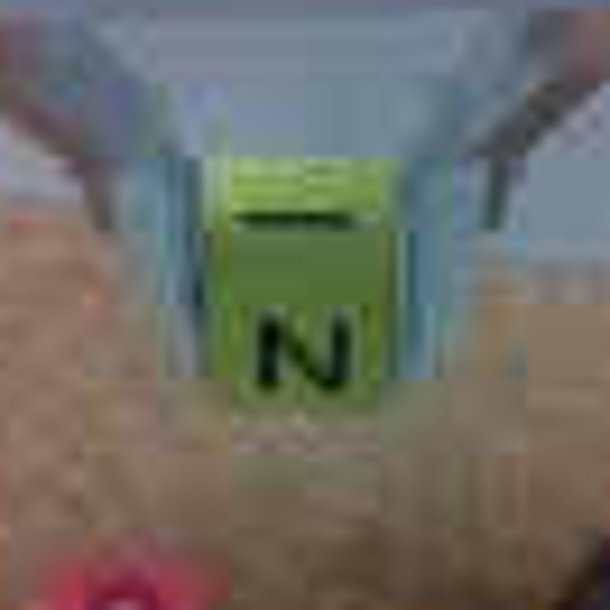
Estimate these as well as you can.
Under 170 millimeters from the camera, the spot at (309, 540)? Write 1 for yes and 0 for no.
0
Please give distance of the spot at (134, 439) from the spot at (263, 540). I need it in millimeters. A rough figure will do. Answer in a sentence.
The vector from the spot at (134, 439) to the spot at (263, 540) has a length of 51 millimeters.
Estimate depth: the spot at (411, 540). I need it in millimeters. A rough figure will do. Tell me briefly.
The depth of the spot at (411, 540) is 282 millimeters.
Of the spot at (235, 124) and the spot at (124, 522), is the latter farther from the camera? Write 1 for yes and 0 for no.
0
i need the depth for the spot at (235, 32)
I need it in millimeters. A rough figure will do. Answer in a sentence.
The distance from the camera to the spot at (235, 32) is 314 millimeters.
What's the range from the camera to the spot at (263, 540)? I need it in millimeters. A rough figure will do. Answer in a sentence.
From where the picture was taken, the spot at (263, 540) is about 276 millimeters away.
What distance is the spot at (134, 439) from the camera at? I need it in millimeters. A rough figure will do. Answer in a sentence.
The photo places the spot at (134, 439) at a depth of 293 millimeters.
